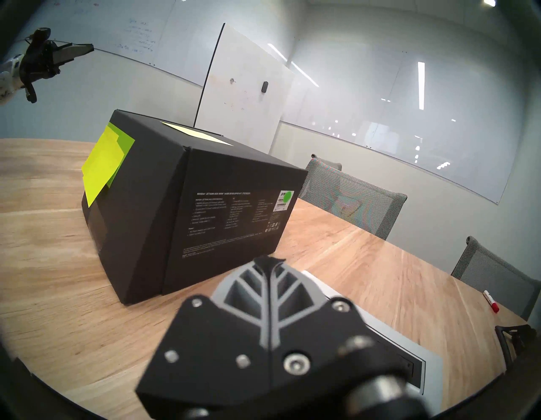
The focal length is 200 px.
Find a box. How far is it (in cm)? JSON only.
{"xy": [190, 207], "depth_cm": 17.7}
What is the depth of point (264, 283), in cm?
8.7
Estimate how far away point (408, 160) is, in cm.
200.7
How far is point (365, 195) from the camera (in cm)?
81.7
